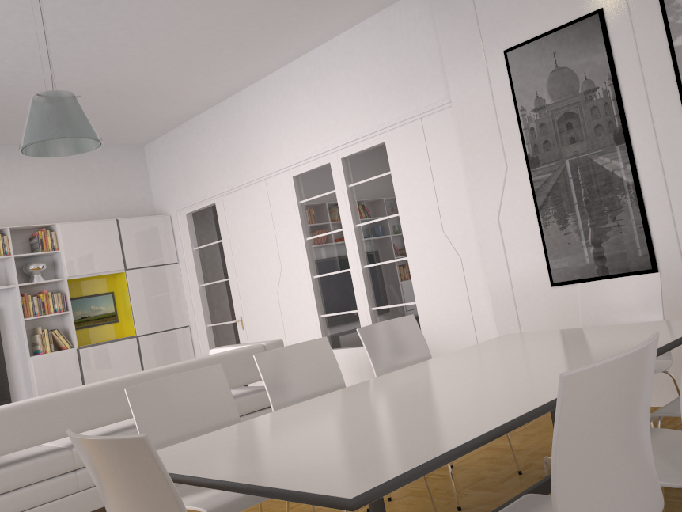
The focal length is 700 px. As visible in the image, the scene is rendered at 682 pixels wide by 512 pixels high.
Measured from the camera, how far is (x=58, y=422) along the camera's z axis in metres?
4.17

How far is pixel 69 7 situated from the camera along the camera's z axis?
16.6ft

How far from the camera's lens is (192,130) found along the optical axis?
8.62 metres

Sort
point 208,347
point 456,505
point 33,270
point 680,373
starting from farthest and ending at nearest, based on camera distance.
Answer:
point 208,347, point 33,270, point 680,373, point 456,505

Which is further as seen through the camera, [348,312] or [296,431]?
[348,312]

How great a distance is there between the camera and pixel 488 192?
5406 mm

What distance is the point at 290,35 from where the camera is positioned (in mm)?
6395

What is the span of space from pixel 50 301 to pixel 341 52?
4.39 m

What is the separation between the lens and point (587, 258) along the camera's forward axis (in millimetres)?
4859

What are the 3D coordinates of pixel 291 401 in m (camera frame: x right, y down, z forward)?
(-0.24, 0.70, 3.41)

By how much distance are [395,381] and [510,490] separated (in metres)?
1.02

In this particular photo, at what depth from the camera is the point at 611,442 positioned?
1576mm

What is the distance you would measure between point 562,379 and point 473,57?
436 centimetres

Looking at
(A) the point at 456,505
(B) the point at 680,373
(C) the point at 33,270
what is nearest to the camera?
(A) the point at 456,505

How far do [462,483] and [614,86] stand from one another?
8.95 ft

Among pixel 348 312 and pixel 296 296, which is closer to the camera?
pixel 348 312

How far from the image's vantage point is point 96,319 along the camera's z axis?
340 inches

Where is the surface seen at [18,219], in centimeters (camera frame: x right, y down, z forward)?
(-379, -43, 828)

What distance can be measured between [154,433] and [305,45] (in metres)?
4.73

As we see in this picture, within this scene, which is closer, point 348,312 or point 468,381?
point 468,381

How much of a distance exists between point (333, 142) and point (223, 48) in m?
1.34

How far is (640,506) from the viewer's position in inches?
65.1

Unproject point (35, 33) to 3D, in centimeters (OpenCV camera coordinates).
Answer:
(-235, -171, 538)
